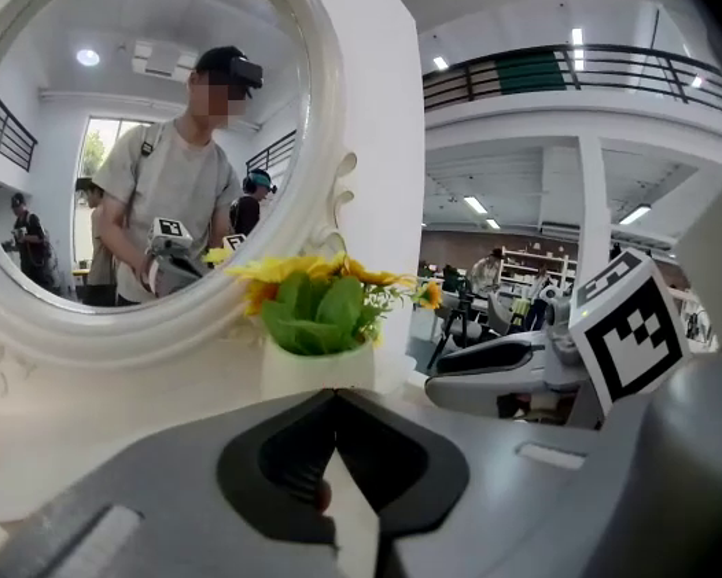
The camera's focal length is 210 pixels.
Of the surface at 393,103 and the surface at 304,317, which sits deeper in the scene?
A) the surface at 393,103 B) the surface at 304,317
A) the surface at 393,103
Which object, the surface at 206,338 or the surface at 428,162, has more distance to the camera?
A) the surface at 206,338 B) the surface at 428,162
B) the surface at 428,162
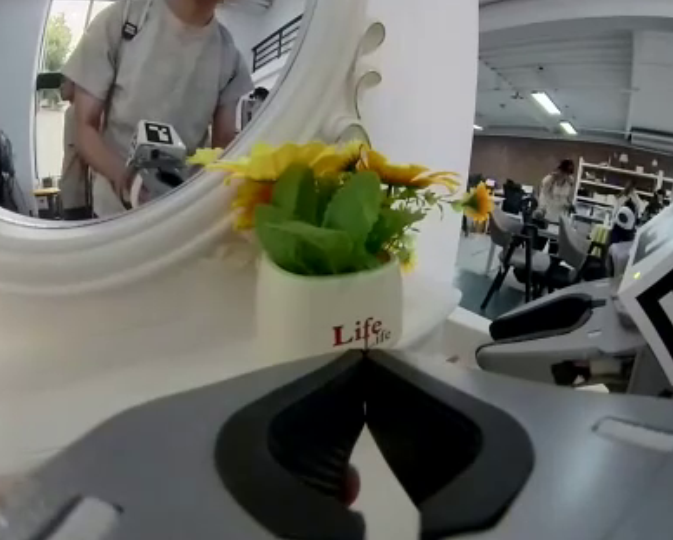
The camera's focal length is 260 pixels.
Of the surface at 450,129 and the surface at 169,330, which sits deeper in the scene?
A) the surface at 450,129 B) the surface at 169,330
A) the surface at 450,129
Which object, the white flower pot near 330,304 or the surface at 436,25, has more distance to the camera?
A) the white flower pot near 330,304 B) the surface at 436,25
B) the surface at 436,25
